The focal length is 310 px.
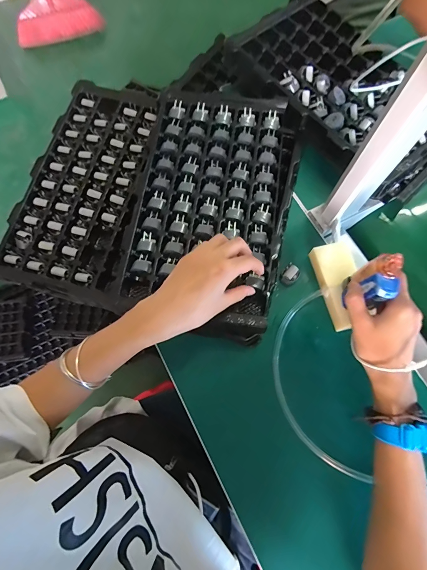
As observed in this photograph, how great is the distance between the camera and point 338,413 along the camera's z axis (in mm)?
395

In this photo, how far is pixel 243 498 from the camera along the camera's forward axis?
1.284 feet

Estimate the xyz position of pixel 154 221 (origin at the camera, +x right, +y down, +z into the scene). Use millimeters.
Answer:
(-82, -88, 429)

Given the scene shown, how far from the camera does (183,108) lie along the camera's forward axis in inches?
19.13

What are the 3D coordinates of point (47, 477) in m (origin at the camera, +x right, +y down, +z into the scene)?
(-0.130, 0.150, 0.242)

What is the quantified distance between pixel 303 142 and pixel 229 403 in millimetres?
418

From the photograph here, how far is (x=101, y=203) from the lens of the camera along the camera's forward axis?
46.4 centimetres

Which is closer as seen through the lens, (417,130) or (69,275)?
(417,130)

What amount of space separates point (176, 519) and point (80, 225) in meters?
0.394

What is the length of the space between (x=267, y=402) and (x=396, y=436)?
153 millimetres

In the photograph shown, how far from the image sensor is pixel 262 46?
20.25 inches

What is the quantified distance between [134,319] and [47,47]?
2.127m

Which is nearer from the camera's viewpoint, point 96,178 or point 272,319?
point 272,319

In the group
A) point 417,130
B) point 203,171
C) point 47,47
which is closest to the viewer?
point 417,130

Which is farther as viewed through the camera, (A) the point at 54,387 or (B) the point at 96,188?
(B) the point at 96,188

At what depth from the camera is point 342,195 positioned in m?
0.412

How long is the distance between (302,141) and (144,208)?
276 mm

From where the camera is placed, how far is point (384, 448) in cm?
32.9

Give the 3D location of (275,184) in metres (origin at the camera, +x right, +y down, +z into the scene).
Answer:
(0.088, -0.143, 0.441)

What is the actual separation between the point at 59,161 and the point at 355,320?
19.47 inches

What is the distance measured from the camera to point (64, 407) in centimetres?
35.4

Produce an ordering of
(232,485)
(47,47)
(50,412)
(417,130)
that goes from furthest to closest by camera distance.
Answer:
1. (47,47)
2. (232,485)
3. (50,412)
4. (417,130)

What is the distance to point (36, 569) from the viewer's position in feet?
0.658
